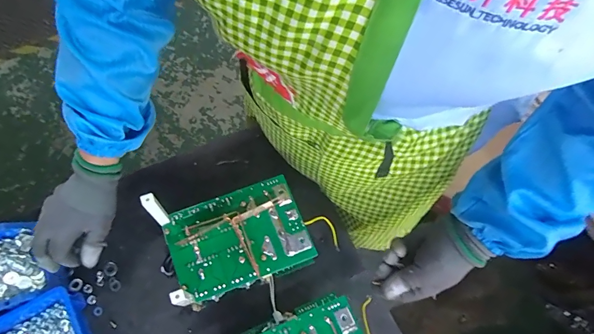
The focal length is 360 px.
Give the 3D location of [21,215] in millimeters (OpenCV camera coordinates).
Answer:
(-963, 168, 1130)

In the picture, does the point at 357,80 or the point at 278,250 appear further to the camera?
the point at 278,250

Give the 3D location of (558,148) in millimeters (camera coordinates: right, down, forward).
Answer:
(236, -15, 357)

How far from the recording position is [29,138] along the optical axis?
1266 millimetres

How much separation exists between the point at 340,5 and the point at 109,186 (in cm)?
35.3

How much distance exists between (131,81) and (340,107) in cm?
23.9

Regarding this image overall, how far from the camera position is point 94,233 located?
1.359 feet

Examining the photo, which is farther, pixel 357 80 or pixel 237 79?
pixel 237 79

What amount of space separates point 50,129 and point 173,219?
1.225 metres

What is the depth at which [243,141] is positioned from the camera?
2.056ft

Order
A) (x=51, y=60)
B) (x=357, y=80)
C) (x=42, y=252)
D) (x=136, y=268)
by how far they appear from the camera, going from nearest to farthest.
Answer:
(x=357, y=80) → (x=42, y=252) → (x=136, y=268) → (x=51, y=60)

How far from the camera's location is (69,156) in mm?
1305

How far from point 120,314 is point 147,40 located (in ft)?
1.249

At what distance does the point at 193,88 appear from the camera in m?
1.455

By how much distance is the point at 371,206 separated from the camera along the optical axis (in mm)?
538

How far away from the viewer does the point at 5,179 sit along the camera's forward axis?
1.194 meters

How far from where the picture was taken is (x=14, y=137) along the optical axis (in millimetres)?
1251

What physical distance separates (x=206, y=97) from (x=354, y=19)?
1.326 m

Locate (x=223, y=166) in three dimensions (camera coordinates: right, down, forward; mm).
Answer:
(-127, -1, 597)

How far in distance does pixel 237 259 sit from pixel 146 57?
24.9 cm

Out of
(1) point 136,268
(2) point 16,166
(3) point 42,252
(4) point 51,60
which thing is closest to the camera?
(3) point 42,252

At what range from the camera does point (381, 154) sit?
0.430m
